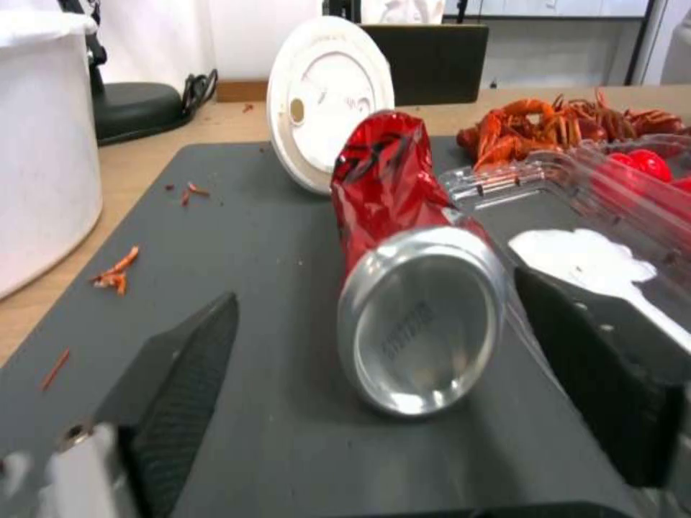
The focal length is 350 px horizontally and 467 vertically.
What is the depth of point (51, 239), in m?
0.190
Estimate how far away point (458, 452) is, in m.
0.114
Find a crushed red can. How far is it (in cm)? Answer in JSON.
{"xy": [423, 299], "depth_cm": 10.1}
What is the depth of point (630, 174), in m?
0.210
